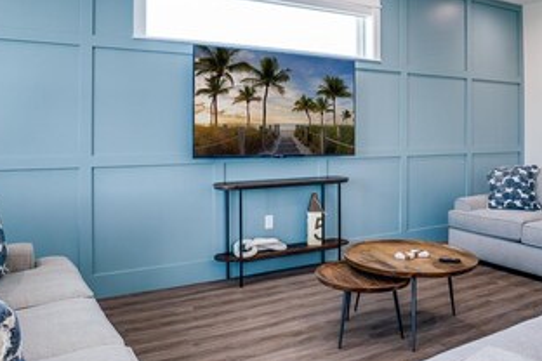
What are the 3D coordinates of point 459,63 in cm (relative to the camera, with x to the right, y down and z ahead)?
(222, -138, 538)

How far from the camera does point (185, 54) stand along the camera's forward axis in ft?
13.1

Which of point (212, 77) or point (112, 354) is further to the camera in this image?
point (212, 77)

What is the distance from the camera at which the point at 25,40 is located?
3.50 meters

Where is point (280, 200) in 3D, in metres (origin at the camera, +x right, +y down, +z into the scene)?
(0.11, 0.17, 4.47)

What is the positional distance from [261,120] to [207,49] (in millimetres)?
757

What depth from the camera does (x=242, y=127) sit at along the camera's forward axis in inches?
163

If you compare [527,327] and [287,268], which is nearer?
[527,327]

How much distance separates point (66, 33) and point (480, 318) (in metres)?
3.61

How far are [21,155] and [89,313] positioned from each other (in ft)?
5.66

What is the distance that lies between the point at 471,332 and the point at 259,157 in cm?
217

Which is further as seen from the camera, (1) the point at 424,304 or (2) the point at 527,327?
(1) the point at 424,304

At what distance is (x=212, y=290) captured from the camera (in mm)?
4025

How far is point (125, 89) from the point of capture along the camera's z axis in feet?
12.5

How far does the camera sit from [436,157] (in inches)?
210

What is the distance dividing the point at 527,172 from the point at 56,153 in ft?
14.5

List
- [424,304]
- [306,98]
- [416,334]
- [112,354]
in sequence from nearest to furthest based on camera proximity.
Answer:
[112,354]
[416,334]
[424,304]
[306,98]

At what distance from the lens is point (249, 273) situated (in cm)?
440

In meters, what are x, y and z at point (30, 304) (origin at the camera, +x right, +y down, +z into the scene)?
(-1.13, 0.58, 2.45)

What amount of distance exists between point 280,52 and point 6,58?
2.09m

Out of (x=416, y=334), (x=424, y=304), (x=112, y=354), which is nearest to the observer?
(x=112, y=354)

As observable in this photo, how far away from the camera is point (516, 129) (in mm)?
5937

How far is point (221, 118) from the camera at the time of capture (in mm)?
4050
